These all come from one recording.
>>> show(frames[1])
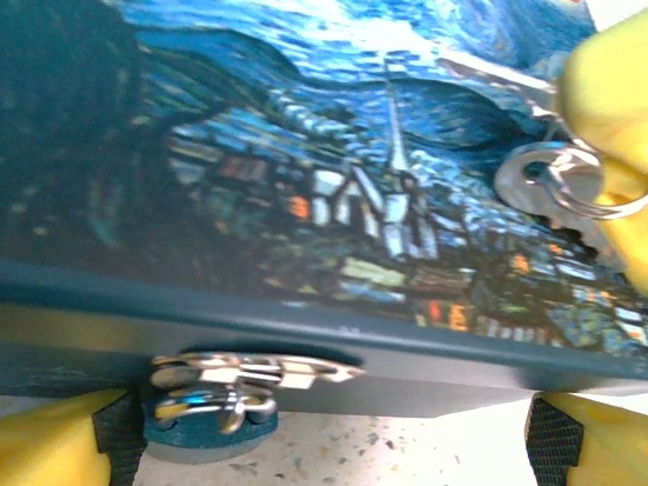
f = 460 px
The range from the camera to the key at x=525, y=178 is 2.7 inches.
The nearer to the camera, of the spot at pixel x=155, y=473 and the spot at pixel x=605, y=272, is the spot at pixel x=605, y=272.
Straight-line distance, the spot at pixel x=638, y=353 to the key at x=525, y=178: 1.4 inches.
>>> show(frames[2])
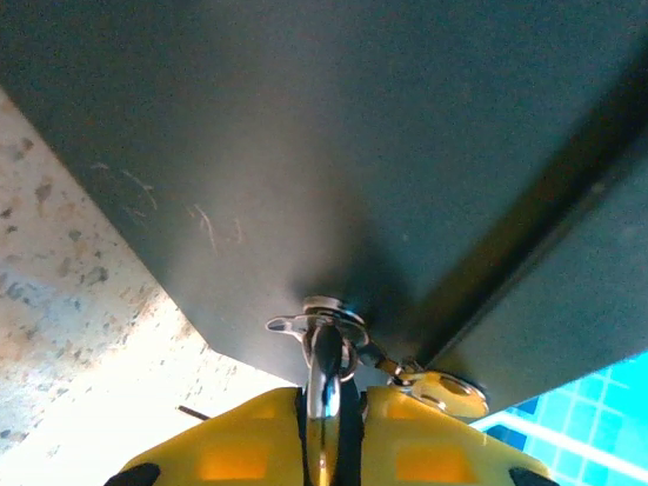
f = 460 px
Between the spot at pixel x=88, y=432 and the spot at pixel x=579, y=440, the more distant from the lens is the spot at pixel x=579, y=440.
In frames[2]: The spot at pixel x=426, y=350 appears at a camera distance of 3.3 inches.
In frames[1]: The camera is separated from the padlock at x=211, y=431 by 3.2 inches.
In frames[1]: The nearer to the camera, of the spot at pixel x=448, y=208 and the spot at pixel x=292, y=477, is the spot at pixel x=448, y=208.
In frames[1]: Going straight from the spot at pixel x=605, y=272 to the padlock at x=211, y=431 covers 2.9 inches.
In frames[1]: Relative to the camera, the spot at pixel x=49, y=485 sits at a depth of 2.5 inches.
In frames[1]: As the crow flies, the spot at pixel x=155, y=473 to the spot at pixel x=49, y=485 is 1.5 inches.
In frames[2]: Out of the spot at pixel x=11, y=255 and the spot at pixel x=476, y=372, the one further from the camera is the spot at pixel x=476, y=372.
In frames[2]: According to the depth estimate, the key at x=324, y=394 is 2.7 inches from the camera.
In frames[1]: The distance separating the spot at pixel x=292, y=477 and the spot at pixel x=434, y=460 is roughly 1.8 inches.
